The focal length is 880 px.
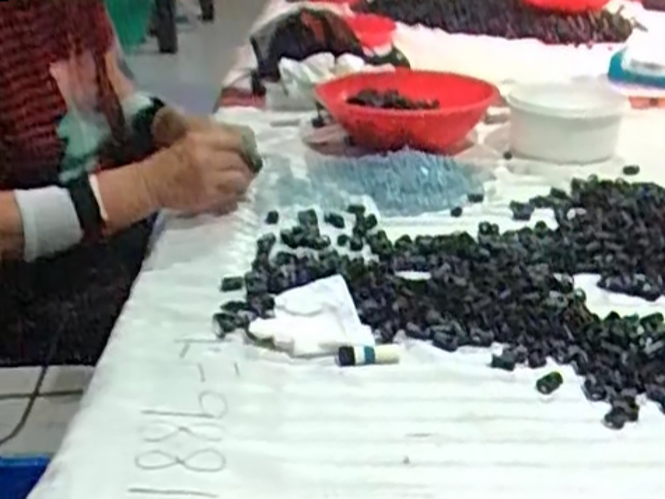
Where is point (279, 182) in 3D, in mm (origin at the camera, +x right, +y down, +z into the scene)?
(-70, -88, 1171)

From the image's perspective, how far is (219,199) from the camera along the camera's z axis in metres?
1.038

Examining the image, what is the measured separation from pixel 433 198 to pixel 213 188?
257mm

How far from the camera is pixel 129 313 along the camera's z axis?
79.1cm

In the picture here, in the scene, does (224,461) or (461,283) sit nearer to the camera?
(224,461)

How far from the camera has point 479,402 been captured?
2.182 feet

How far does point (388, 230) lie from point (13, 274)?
39.8cm

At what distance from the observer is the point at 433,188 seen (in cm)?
105.7

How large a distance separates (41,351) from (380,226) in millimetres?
411

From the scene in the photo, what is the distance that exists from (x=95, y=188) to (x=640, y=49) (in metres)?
1.094

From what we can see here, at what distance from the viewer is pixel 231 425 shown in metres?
0.651

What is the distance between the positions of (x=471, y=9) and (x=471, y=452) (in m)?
1.982

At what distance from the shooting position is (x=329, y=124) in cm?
138.5

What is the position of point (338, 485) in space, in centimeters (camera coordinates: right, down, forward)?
(0.4, 15.6, 58.4)

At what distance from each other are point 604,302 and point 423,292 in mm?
170

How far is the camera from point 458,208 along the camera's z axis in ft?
3.376

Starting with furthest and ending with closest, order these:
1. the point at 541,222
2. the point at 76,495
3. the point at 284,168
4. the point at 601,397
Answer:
the point at 284,168 → the point at 541,222 → the point at 601,397 → the point at 76,495

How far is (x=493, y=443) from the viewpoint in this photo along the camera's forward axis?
627 mm

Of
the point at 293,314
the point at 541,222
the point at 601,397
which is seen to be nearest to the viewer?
the point at 601,397

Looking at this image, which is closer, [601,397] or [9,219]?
[601,397]

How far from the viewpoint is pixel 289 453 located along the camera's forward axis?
0.620 metres

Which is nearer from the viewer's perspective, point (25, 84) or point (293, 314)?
point (293, 314)

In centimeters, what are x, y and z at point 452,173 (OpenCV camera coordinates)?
(14.7, -9.3, 107.3)
